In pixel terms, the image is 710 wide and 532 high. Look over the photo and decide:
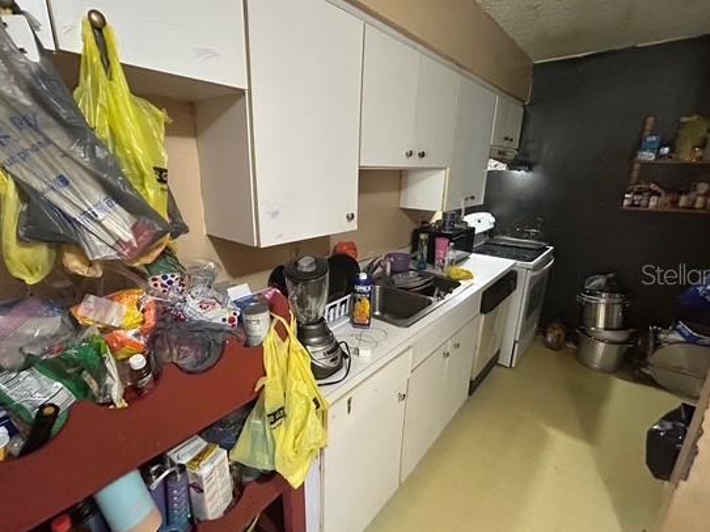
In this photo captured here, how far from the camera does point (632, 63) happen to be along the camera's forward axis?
94.4 inches

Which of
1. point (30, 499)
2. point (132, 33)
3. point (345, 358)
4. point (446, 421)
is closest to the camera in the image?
point (30, 499)

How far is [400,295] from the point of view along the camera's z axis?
5.50ft

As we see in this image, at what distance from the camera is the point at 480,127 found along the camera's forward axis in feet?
6.78

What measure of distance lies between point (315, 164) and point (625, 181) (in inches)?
101

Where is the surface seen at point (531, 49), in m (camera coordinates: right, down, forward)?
(1.19, -1.46, 2.38)

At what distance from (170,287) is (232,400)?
0.95ft

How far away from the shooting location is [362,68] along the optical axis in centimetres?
118

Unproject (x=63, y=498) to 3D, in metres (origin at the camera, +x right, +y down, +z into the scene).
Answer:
(-0.46, 0.37, 0.51)

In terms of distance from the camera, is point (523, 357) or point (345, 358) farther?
point (523, 357)

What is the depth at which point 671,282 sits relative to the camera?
2.53 metres

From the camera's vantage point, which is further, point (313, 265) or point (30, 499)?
point (313, 265)

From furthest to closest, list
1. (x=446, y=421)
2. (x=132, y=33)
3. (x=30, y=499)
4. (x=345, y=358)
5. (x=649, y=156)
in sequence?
(x=649, y=156) > (x=446, y=421) > (x=345, y=358) > (x=132, y=33) > (x=30, y=499)

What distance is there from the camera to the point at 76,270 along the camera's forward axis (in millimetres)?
632

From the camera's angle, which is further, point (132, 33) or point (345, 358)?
point (345, 358)

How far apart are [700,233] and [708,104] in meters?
0.82

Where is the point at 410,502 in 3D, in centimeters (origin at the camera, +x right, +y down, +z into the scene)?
(25, 107, 153)

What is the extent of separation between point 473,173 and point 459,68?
60 cm

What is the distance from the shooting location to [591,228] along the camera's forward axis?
2.71 metres

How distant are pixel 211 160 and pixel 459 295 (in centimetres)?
126

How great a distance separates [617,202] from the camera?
2.59m

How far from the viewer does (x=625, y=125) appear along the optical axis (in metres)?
2.48

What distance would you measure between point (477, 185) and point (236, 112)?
1.68m
